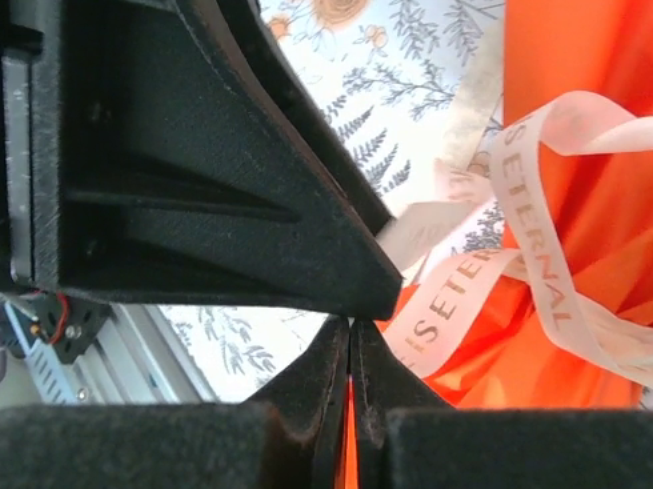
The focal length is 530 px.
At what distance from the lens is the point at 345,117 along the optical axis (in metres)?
0.32

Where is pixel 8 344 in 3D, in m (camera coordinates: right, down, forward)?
(-0.304, 0.096, 0.514)

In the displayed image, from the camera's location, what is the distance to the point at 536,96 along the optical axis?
194 millimetres

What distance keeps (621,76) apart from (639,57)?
0.01 m

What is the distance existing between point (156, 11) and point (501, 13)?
22.4 centimetres

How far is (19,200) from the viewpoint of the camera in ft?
0.35

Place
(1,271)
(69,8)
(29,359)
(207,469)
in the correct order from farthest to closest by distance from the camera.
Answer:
(29,359) → (1,271) → (69,8) → (207,469)

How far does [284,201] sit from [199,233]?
0.072ft

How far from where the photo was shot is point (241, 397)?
341 millimetres

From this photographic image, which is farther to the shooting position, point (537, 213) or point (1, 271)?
point (537, 213)

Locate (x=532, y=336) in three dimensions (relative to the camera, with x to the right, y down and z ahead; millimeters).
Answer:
(75, 34, 187)

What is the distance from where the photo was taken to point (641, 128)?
0.15m

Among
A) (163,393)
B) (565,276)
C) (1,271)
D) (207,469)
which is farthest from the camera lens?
(163,393)

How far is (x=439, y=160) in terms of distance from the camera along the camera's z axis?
27.4 centimetres

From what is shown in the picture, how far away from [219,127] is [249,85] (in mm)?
13

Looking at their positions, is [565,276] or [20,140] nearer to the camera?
[20,140]

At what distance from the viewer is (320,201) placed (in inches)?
4.72

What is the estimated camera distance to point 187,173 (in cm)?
11.8

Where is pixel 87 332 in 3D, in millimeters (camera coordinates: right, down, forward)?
(-192, 71, 431)

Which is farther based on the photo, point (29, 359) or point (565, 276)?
point (29, 359)

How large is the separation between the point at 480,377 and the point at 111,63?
0.531ft

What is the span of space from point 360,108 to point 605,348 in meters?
0.20

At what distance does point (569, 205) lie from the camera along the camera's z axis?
0.20m
